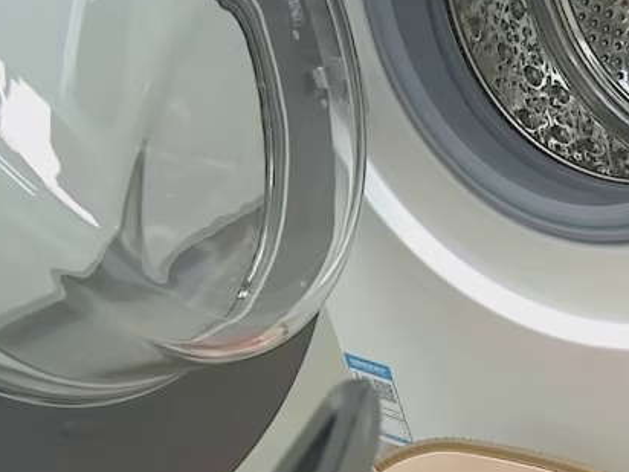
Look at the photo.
1. The surface at column 316, row 144 — depth?
A) 0.803 m B) 0.439 m
B
2. The surface at column 611, row 6 — depth?
A) 0.467 m B) 1.423 m C) 0.816 m D) 0.268 m
A
3. The surface at column 223, row 306 — depth?
A) 0.581 m B) 0.390 m C) 0.866 m
B
